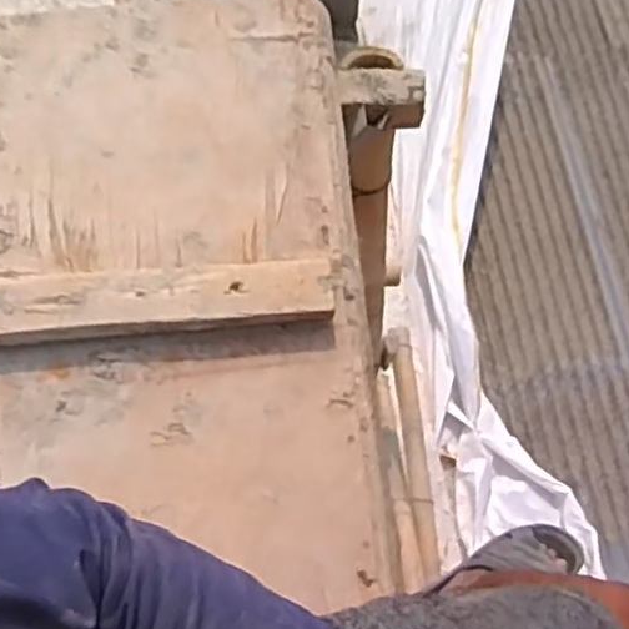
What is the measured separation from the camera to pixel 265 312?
672 mm

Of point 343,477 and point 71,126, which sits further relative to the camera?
point 71,126

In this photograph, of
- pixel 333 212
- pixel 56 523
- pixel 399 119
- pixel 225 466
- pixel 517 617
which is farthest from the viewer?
pixel 399 119

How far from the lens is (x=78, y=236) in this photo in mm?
725

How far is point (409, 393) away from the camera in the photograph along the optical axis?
233.9 centimetres

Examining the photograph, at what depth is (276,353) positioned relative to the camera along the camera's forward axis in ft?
2.27

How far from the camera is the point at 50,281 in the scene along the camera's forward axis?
675 millimetres

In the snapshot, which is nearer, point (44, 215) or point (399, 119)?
point (44, 215)

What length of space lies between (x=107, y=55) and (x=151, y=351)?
0.28m

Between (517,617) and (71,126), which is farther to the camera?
(71,126)

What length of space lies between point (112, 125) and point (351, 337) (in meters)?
0.29

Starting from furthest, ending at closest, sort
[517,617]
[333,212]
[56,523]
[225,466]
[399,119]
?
[399,119]
[333,212]
[225,466]
[517,617]
[56,523]

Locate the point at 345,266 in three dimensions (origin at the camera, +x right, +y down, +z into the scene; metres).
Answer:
(0.027, -0.040, 0.720)

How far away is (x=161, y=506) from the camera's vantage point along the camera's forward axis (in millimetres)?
656

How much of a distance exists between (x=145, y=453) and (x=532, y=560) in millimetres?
715

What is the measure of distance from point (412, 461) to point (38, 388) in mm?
1786

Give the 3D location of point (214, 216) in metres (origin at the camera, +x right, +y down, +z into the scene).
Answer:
(-0.086, -0.083, 0.730)

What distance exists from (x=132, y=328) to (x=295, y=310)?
13.1 cm

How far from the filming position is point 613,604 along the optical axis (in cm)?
68.7

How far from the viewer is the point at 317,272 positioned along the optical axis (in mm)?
678

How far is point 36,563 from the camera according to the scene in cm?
31.5

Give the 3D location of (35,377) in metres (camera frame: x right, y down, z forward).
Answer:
(-0.229, 0.053, 0.689)

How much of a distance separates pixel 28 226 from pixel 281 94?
25.0 centimetres
